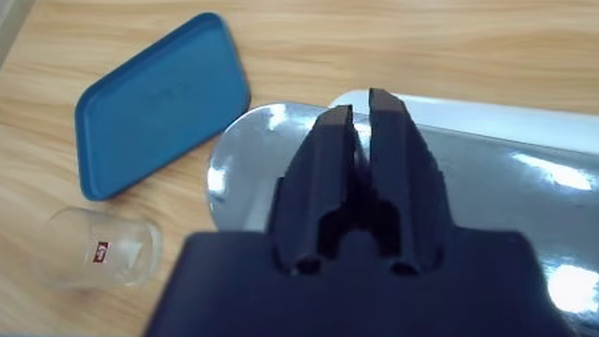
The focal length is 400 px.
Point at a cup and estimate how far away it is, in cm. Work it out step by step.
Location: (105, 255)
Edge pixels: (97, 212), (97, 287)
Apparent span = 287 - 212 = 75 px
Real span: about 7.2 cm
Distance from the camera = focal length * real span / apparent span = 400 * 7.2 / 75 = 38.4 cm
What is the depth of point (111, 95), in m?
0.496
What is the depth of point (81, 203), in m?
0.457
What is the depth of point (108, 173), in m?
0.457
